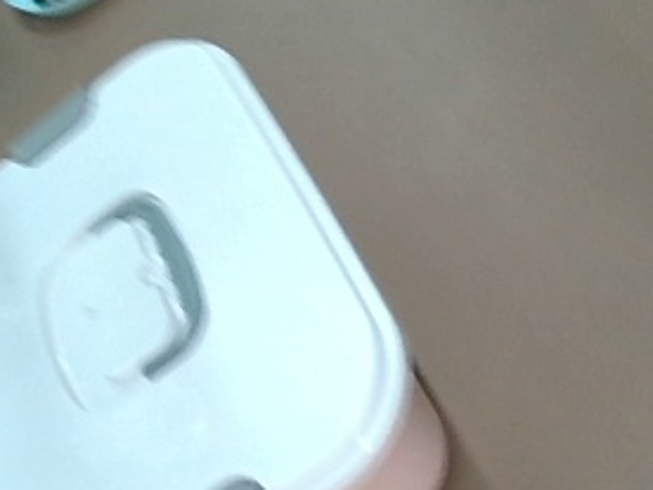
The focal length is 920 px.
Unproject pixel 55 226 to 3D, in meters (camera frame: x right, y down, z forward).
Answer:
(-0.158, -0.010, 0.542)

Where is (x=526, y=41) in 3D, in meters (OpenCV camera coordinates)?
(0.139, -0.140, 0.652)

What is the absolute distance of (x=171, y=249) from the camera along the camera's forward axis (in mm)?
490

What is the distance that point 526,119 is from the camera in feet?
2.035

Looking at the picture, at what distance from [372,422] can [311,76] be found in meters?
0.399

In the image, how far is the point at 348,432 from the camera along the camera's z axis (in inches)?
15.40

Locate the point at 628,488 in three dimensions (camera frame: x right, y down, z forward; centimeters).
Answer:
(16.1, 13.0, 47.6)

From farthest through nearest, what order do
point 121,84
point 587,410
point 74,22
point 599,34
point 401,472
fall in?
point 74,22 > point 599,34 > point 121,84 > point 587,410 > point 401,472

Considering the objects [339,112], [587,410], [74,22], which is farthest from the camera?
[74,22]

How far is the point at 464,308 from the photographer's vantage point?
0.573m

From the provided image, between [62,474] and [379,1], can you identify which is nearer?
[62,474]

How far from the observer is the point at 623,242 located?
54.6cm

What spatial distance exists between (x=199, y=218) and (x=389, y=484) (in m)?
0.171

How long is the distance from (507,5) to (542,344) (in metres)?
0.267

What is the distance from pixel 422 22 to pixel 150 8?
0.292 meters

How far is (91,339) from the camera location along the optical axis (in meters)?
0.486

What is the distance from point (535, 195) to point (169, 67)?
240mm

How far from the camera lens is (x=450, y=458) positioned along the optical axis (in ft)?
1.735

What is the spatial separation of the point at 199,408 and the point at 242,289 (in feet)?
0.206

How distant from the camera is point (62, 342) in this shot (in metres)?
0.495

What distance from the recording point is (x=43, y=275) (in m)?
0.526

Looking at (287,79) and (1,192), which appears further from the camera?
(287,79)

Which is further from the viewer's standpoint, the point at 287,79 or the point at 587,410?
the point at 287,79
